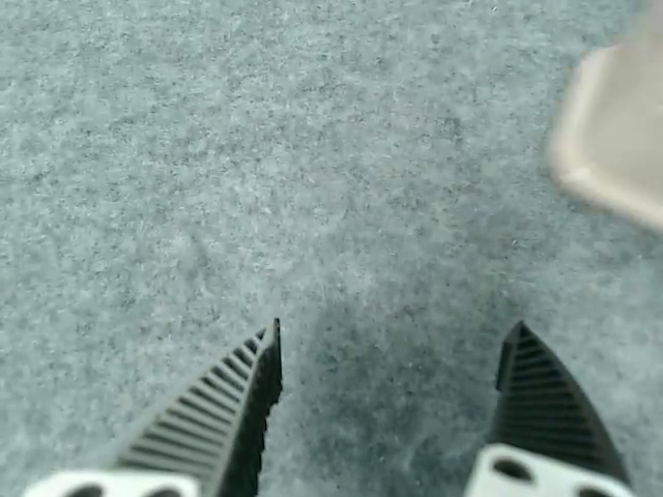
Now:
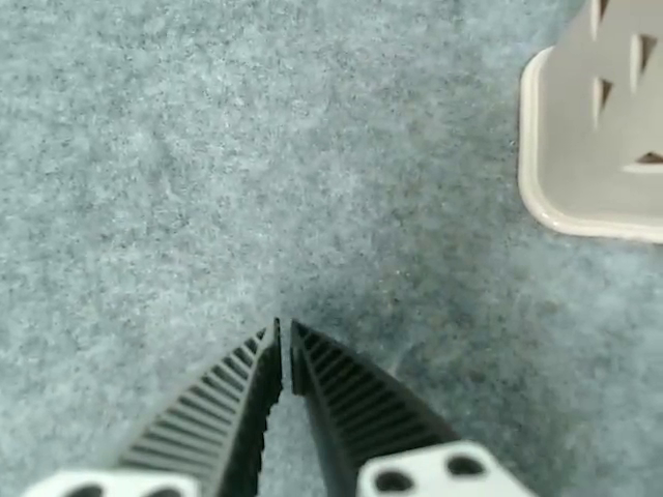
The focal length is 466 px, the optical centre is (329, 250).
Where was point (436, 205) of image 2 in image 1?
[438, 301]
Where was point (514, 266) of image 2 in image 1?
hidden
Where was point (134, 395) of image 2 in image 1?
hidden
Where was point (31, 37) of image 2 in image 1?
[87, 154]
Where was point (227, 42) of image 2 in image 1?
[255, 161]
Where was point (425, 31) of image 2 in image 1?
[423, 152]
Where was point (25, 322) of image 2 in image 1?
[62, 408]
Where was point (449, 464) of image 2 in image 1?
on the gripper
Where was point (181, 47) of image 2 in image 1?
[216, 164]
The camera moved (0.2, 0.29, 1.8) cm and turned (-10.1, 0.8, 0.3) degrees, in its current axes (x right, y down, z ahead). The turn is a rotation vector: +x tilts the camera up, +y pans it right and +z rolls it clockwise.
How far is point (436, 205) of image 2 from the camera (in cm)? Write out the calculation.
Match in image 1: (438, 301)
Lens distortion: small
With the camera's turn undone = (438, 301) rotated by (10.1, -0.8, -0.3) degrees = (431, 218)
Disparity in y = 218 − 205 = 13 px
Pixels from centre = 218 − 250 = -32 px
Depth = (focal length × move down − pixels from centre × move ahead) ÷ disparity = (466 × 0.29 − (-32) × 1.8) ÷ 13 = (135.14 − (-57.6)) ÷ 13 = 192.74 ÷ 13 = 14.8 cm
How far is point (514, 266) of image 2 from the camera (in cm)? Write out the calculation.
Match in image 1: hidden, so can't triangulate
Depth by eye ≈ 14.2 cm
